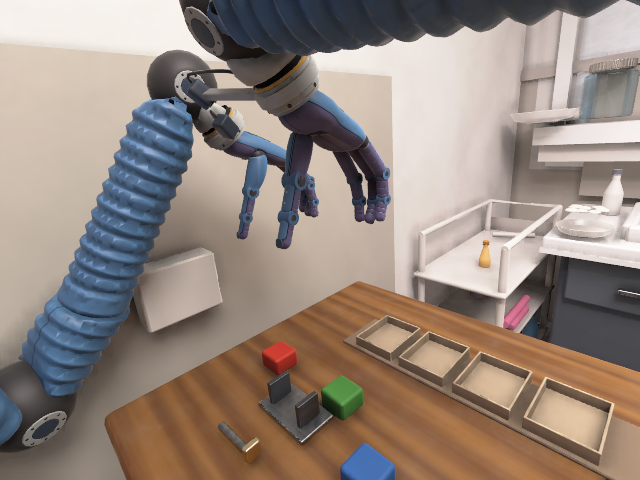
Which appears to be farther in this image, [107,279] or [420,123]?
[420,123]

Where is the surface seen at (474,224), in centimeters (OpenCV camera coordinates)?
(75.4, -7.6, 162.1)

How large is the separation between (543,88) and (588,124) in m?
0.369

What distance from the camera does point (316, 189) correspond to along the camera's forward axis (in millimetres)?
851

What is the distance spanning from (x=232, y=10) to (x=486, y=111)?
1.576 m

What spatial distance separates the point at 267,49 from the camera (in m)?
0.235

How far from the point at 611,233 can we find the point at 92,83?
1497 millimetres

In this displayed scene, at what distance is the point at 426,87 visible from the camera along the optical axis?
3.734ft

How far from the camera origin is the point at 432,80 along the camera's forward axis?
115.7 cm

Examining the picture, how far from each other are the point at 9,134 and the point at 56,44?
14.5 centimetres

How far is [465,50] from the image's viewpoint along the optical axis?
1281 mm

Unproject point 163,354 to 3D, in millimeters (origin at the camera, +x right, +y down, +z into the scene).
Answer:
(-304, 222, 645)

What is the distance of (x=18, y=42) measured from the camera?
1.466 ft

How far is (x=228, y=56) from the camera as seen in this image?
0.269 meters

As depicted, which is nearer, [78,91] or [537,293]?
[78,91]

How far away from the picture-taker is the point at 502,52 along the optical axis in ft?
4.979

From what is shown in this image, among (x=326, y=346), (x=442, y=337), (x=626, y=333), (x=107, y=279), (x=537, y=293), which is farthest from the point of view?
(x=537, y=293)

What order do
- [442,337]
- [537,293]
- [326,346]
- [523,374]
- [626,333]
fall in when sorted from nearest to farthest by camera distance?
[523,374], [442,337], [326,346], [626,333], [537,293]

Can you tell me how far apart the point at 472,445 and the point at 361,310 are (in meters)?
0.351

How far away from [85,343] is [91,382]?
18.2cm

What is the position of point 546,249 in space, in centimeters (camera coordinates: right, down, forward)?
(78.7, 3.3, 115.3)

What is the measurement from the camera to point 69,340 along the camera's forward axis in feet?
1.405

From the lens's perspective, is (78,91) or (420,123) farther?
(420,123)
